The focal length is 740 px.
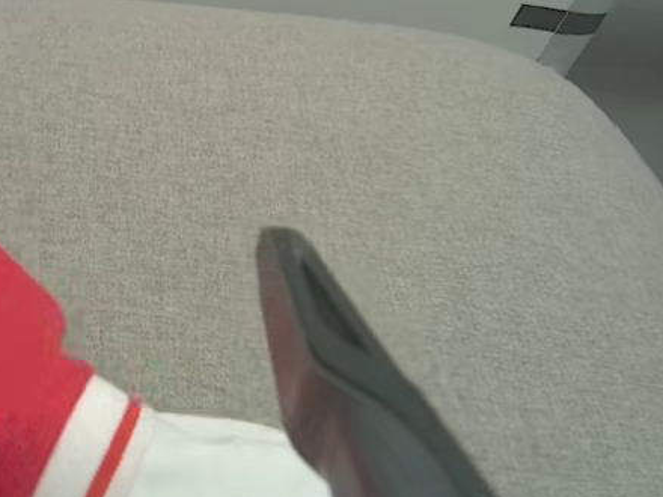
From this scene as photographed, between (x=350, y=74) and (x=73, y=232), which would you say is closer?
(x=73, y=232)

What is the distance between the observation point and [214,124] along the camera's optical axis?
1.076ft

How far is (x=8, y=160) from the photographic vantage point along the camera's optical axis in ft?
0.89

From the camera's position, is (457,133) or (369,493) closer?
(369,493)

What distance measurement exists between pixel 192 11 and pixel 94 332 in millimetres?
236

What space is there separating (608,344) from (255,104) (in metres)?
0.17

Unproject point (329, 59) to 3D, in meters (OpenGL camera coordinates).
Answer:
(0.000, 0.099, -0.403)

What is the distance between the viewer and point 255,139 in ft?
1.08

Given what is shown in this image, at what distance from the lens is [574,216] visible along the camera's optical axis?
14.62 inches

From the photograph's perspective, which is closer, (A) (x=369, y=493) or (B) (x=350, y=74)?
(A) (x=369, y=493)

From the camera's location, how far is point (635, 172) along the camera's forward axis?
0.43 m

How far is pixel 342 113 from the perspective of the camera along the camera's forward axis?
0.36 m

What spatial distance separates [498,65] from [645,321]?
0.578 ft

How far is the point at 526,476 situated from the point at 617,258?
129 millimetres

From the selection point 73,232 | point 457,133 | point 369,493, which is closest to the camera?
point 369,493

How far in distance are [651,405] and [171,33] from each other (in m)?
0.26

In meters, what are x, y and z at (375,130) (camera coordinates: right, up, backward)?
(0.020, 0.055, -0.363)

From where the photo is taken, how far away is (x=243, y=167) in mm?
314

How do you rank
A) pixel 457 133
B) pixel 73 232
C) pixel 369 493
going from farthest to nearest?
1. pixel 457 133
2. pixel 73 232
3. pixel 369 493

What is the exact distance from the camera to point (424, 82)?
1.351 feet

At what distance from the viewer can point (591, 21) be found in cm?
65.7

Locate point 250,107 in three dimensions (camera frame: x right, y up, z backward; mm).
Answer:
(-35, 65, -345)
